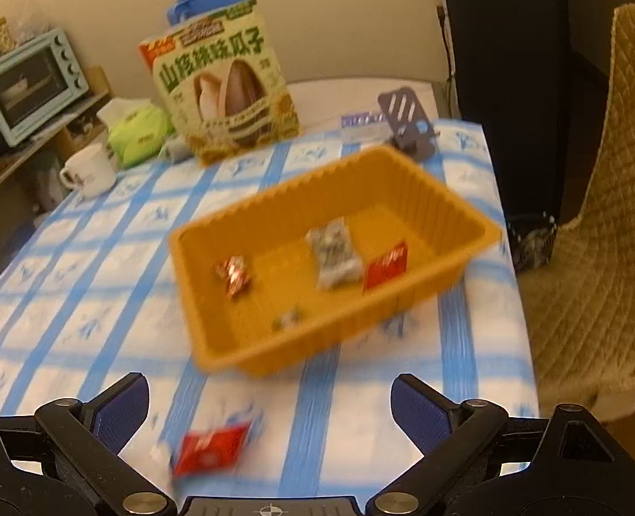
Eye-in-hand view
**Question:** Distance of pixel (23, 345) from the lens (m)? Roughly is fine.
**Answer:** 0.47 m

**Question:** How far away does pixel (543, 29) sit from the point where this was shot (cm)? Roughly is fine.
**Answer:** 79 cm

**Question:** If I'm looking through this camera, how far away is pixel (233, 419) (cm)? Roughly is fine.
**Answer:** 34 cm

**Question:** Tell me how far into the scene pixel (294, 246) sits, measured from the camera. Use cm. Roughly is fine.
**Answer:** 50 cm

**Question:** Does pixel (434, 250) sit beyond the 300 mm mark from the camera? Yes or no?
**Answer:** Yes

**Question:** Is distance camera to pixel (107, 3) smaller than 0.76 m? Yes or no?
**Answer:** No

